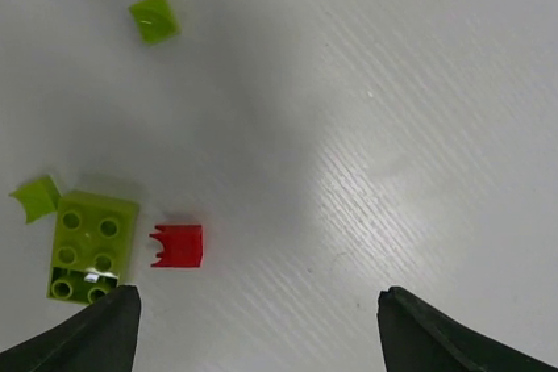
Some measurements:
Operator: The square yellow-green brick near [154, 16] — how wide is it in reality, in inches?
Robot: around 0.6in
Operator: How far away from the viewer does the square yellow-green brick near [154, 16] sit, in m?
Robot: around 0.213m
